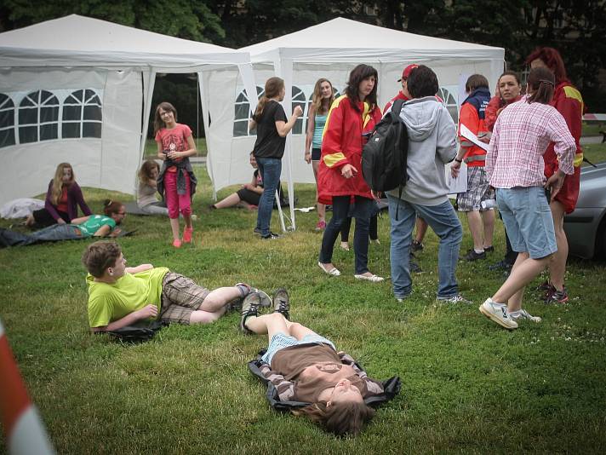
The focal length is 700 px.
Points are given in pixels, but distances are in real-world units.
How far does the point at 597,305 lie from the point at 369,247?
308 centimetres

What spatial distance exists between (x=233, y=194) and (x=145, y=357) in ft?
23.3

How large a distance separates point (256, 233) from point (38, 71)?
509 centimetres

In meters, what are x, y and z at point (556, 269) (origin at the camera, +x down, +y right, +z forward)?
(0.35, 2.10, 5.84)

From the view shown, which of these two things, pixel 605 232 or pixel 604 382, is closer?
pixel 604 382

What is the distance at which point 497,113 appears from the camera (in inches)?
277

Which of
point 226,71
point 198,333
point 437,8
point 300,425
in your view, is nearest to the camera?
point 300,425

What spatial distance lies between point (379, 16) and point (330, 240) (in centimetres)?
2599

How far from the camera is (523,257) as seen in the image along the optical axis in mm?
5233

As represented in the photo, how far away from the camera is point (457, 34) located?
2929 cm

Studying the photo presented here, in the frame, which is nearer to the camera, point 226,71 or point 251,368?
point 251,368

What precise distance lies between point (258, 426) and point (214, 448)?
308mm

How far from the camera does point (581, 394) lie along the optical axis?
13.5 ft

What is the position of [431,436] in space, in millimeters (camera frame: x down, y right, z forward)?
(1077, 660, 3623)

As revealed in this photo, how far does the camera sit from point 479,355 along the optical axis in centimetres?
473

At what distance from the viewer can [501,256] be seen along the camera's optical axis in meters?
7.72

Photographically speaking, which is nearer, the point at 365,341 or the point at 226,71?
the point at 365,341

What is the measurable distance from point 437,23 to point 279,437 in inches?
1123

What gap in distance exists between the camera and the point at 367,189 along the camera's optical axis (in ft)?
21.7

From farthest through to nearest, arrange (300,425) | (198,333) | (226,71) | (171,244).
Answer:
(226,71) > (171,244) > (198,333) > (300,425)

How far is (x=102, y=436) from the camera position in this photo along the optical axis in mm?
3675

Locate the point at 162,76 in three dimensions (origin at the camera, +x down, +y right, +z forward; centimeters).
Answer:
(-615, -570, 2856)

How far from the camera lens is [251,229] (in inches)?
390
